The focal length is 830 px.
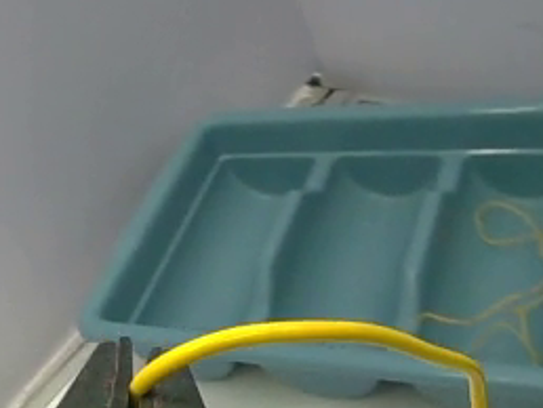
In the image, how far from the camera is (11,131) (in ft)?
2.274

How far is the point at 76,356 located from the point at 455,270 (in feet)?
1.178

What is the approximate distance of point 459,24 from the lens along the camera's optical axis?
89.2cm

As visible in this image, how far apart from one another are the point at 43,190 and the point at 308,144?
25.7cm

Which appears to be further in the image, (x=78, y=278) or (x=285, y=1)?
(x=285, y=1)

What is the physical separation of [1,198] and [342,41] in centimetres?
46.9

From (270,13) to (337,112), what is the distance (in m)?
0.210

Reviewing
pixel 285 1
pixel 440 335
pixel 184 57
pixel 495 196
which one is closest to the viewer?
pixel 440 335

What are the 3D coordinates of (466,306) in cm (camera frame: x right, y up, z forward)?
(15.4, -8.3, 67.8)

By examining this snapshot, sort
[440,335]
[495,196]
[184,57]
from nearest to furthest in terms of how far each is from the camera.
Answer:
[440,335] < [495,196] < [184,57]

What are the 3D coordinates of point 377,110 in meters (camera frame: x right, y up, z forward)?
(0.095, 0.085, 0.783)

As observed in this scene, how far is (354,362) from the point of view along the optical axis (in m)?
0.570

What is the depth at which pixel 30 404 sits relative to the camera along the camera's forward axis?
2.435 feet

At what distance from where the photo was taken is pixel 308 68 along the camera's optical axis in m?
1.034

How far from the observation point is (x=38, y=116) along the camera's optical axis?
71.4cm

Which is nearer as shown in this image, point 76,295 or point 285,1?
point 76,295

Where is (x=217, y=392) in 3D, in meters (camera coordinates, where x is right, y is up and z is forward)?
(-0.046, -0.161, 0.693)

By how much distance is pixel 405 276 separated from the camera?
25.35 inches

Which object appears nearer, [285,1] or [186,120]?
[186,120]

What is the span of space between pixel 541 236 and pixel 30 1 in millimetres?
470

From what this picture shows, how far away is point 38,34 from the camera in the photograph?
696mm

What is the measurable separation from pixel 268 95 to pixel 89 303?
1.303ft

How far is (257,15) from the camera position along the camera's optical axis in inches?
36.58
